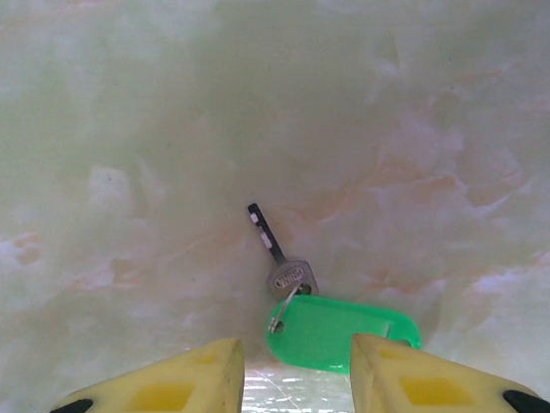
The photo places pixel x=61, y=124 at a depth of 120 mm.
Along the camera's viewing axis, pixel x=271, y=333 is 117 mm out.
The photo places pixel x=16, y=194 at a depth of 120 mm.
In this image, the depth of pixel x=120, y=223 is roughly 120 mm.
